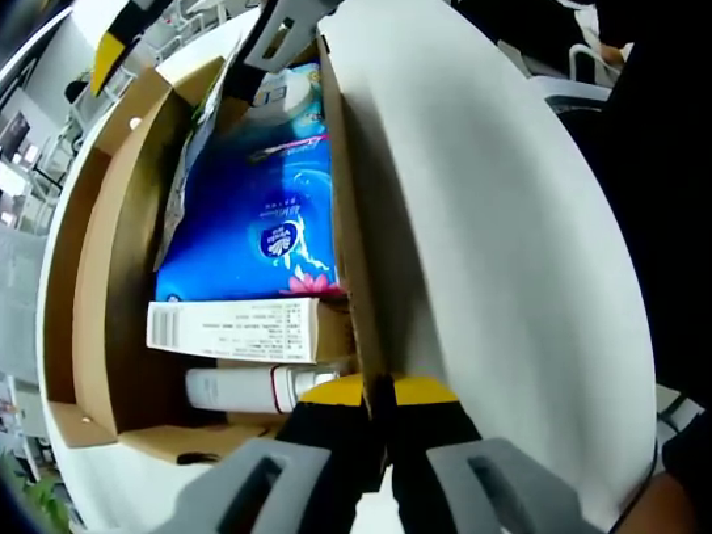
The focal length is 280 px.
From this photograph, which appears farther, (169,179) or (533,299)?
(169,179)

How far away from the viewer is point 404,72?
0.767 ft

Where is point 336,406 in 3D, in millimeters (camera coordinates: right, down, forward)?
(-7, 46, 83)

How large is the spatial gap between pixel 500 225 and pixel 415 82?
17.0 cm

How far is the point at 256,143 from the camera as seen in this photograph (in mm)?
168

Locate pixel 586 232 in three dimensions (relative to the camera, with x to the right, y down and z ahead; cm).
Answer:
(17.4, -2.4, 15.4)

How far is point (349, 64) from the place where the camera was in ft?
0.839

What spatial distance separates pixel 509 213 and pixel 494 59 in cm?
20.8

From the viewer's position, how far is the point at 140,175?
155mm

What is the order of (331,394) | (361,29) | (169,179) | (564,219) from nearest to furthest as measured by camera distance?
(331,394)
(564,219)
(169,179)
(361,29)

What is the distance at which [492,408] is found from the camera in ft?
0.464

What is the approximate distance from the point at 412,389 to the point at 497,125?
0.221 m

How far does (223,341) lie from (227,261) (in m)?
0.044

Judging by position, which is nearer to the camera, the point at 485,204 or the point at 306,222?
the point at 306,222

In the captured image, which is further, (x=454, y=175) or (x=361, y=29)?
(x=361, y=29)

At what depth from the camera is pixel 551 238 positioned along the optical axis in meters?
0.161

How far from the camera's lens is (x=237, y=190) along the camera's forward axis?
0.152 meters

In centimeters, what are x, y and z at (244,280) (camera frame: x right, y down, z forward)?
(-5.9, 0.7, 13.7)

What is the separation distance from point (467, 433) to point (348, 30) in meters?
0.444

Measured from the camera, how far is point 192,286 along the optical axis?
0.145m

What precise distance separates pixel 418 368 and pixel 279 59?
0.654ft

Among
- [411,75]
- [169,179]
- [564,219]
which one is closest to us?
[564,219]

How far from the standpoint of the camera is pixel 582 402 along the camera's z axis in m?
0.124
